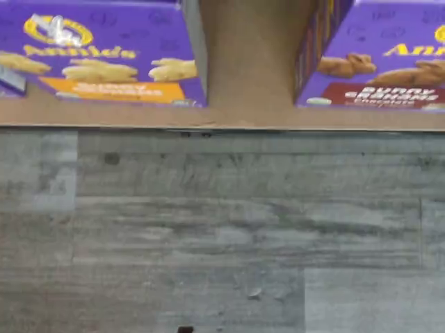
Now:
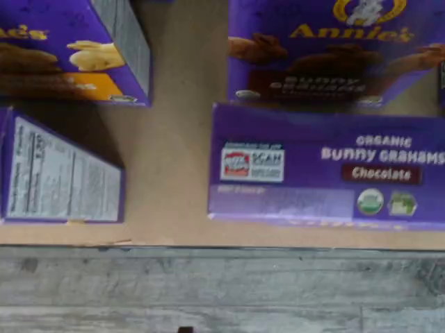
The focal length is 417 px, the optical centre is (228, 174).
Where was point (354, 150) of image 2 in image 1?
out of view
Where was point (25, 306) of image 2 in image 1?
[109, 195]
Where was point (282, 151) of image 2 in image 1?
out of view
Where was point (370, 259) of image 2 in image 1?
[429, 155]
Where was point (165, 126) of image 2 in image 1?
[245, 18]
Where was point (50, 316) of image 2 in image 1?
[132, 205]
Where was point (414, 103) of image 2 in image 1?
out of view
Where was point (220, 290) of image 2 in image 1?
[287, 183]
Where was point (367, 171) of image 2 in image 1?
out of view
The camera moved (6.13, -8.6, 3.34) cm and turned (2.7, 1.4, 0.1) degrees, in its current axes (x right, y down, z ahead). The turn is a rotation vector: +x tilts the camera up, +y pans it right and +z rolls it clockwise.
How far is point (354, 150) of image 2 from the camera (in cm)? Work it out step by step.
Same point in image 1: out of view, so can't triangulate
Estimated depth ≈ 16.4 cm
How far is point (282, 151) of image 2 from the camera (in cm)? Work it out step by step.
Same point in image 1: out of view, so can't triangulate
Estimated depth ≈ 16.5 cm
